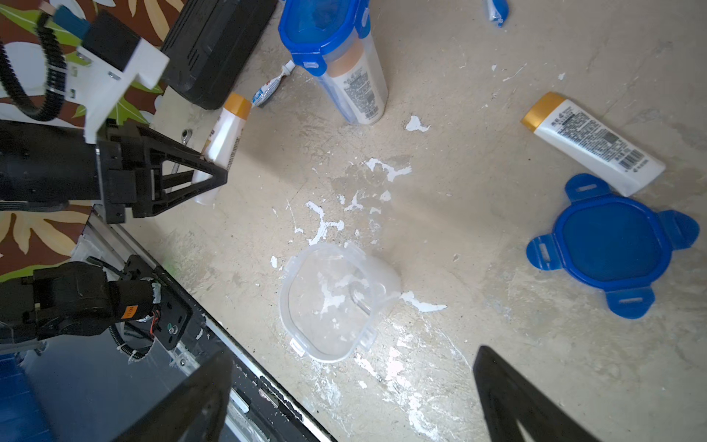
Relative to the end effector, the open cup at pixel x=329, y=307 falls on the left.
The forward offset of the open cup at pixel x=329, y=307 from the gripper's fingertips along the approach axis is 18.7 cm.
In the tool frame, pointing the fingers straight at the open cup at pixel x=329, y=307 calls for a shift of 3.1 cm left and 15.8 cm down.
